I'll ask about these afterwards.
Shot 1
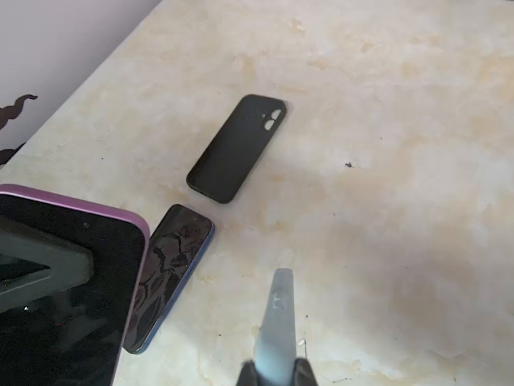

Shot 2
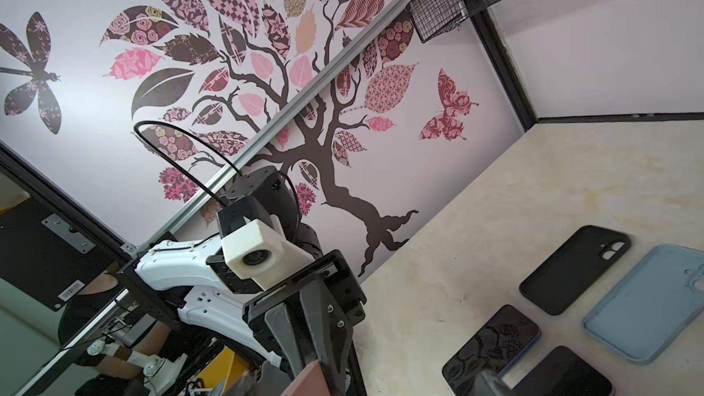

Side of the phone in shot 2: right.
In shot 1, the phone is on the left.
